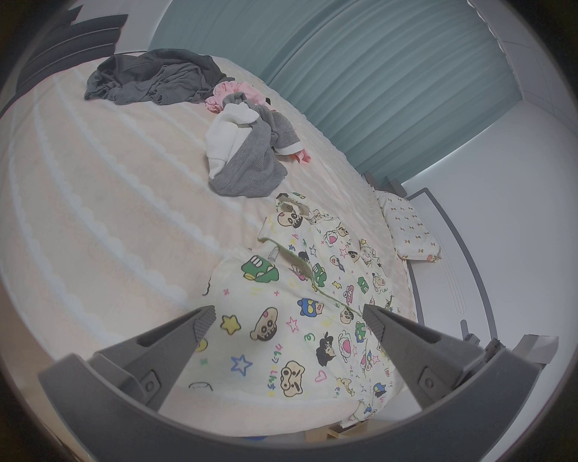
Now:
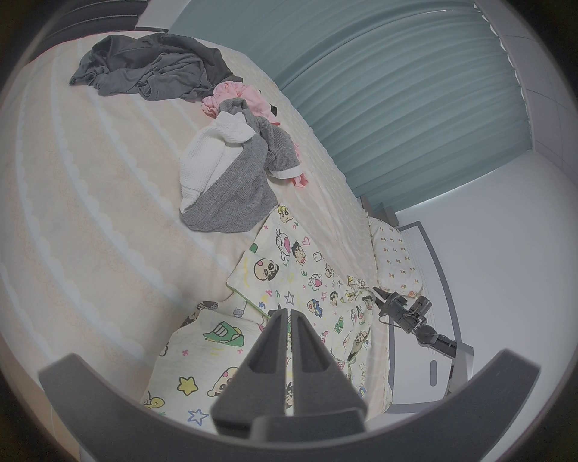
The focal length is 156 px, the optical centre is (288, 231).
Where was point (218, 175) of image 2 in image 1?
[236, 148]
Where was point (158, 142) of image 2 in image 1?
[179, 134]
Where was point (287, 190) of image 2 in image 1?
[292, 166]
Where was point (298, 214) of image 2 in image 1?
[307, 184]
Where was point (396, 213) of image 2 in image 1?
[402, 184]
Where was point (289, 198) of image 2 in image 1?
[296, 172]
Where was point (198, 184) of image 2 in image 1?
[222, 155]
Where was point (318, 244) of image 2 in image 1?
[330, 209]
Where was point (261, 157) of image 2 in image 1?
[267, 134]
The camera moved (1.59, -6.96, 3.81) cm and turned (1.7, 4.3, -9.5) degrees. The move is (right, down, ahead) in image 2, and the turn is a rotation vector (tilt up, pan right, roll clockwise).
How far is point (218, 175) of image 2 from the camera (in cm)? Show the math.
In image 1: (236, 148)
Lens distortion: too large to triangulate
Estimated depth: about 19.9 cm
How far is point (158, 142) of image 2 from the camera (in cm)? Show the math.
In image 1: (179, 134)
Lens distortion: too large to triangulate
Estimated depth: about 18.4 cm
